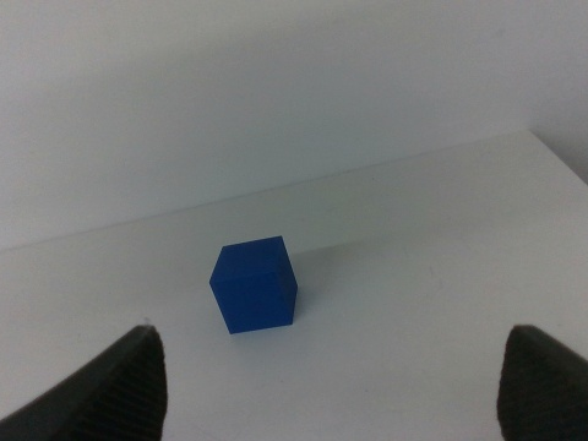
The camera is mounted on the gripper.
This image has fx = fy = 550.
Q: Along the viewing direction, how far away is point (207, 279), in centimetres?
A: 51.2 cm
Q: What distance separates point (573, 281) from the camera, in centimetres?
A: 39.0 cm
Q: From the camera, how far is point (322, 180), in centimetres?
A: 63.9 cm
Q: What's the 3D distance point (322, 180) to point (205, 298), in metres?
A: 0.221 m
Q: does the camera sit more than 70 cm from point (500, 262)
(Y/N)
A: N
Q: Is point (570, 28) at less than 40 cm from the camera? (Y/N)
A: N
